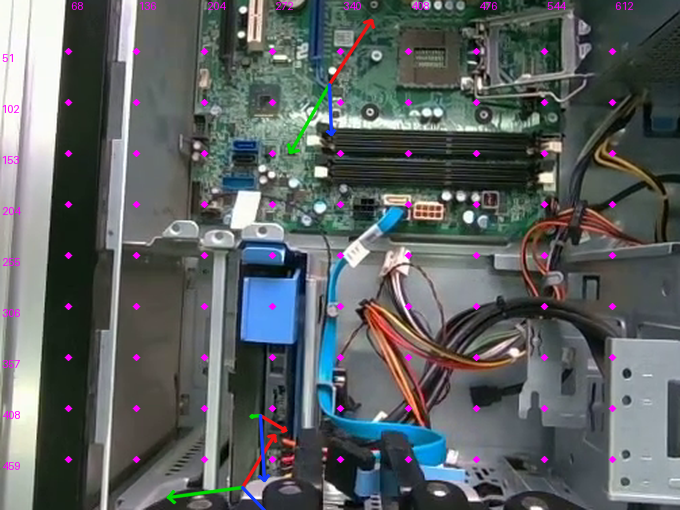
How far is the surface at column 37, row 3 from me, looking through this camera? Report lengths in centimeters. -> 38.5 cm
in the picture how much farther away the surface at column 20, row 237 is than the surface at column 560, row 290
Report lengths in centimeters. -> 5.3 cm
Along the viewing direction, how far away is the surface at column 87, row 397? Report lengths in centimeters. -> 20.0 cm
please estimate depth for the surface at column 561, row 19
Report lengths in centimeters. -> 34.0 cm
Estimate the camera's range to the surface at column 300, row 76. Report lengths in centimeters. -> 35.9 cm
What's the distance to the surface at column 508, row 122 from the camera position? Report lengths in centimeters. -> 35.3 cm
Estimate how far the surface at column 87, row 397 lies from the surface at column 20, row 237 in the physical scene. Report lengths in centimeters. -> 23.6 cm
